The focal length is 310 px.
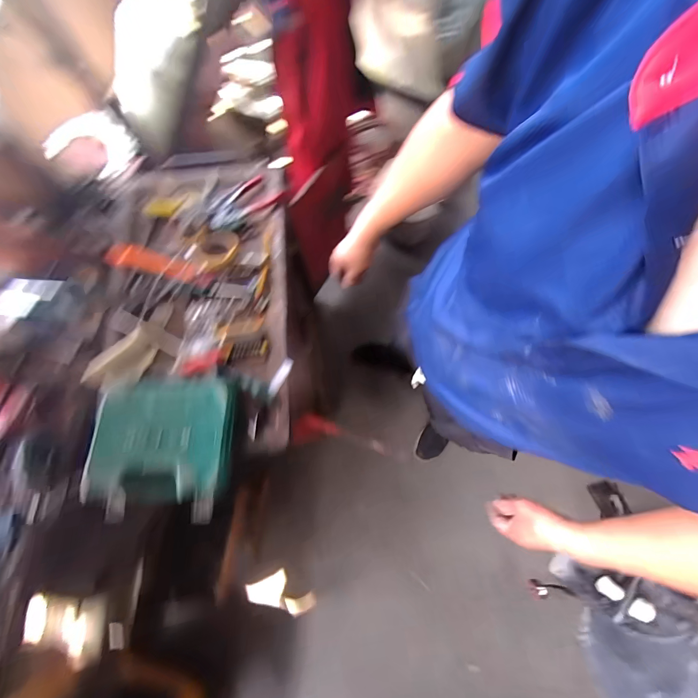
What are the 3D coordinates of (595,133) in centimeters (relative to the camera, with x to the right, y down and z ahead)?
(12.0, -10.5, 15.3)

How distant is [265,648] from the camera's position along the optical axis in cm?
121.0

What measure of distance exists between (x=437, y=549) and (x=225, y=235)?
1.412 m

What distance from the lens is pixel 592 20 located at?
0.160m

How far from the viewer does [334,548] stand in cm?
136.7

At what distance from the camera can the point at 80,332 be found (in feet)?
2.585

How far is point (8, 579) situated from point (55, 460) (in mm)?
248

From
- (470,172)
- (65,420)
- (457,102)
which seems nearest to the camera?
(457,102)

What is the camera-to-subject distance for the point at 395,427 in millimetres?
1635

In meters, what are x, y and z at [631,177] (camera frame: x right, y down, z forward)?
(0.131, -0.080, 0.145)

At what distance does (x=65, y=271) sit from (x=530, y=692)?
80.73 inches

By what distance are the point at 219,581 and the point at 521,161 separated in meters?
1.572

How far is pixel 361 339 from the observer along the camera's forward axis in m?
1.589

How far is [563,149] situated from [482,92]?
13.8 centimetres

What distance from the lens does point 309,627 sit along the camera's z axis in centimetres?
125.0

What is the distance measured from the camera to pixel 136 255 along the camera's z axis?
0.707 metres

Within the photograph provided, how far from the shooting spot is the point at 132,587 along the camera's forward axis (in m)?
1.116

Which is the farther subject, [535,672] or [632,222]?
[535,672]

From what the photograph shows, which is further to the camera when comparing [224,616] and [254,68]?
[254,68]

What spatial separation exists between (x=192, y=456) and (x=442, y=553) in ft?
3.918

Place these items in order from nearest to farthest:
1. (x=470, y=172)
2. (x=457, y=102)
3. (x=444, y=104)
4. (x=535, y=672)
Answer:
(x=457, y=102)
(x=444, y=104)
(x=470, y=172)
(x=535, y=672)

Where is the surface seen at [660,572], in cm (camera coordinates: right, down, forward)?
(35.2, 25.3, 35.5)

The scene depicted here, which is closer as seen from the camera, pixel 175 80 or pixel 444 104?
pixel 444 104
